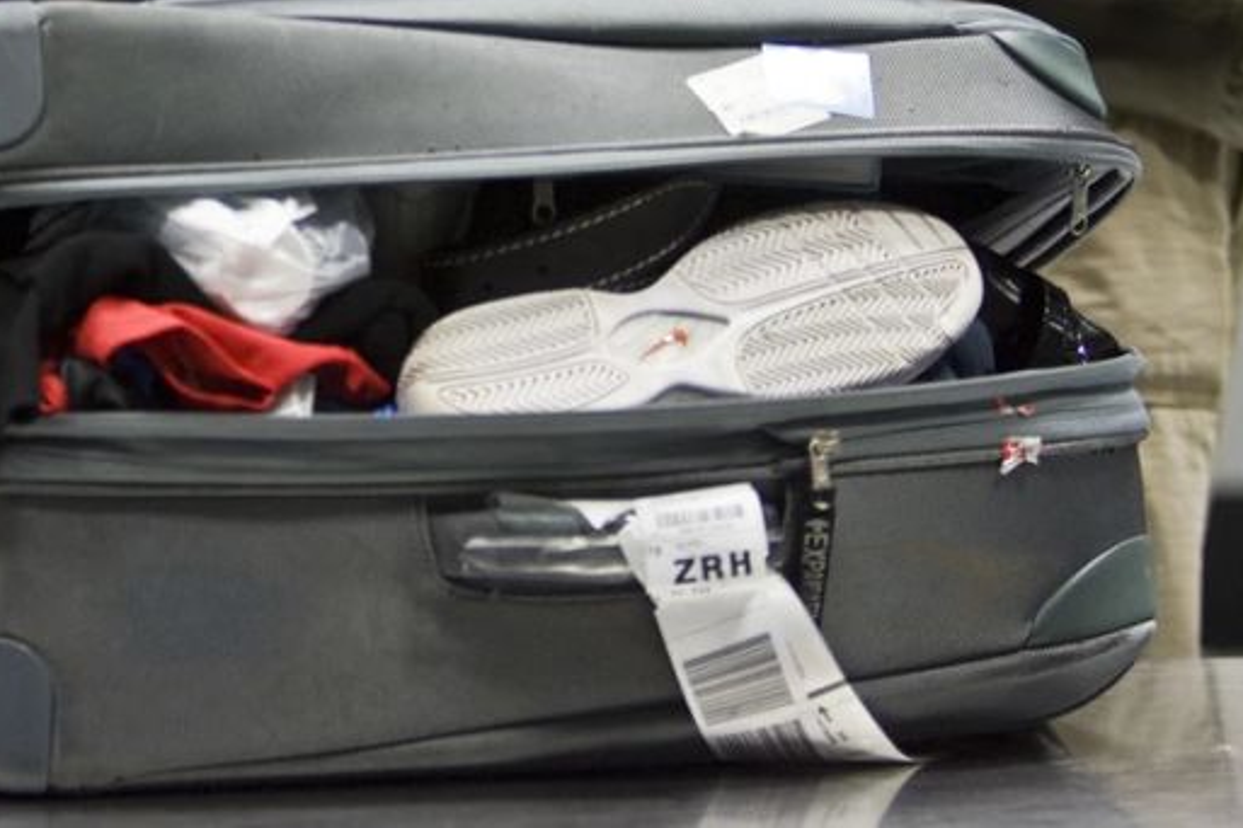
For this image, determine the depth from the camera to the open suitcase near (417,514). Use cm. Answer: 229 centimeters
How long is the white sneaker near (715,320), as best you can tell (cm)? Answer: 30 centimeters
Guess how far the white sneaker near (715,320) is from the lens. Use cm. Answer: 232 centimeters
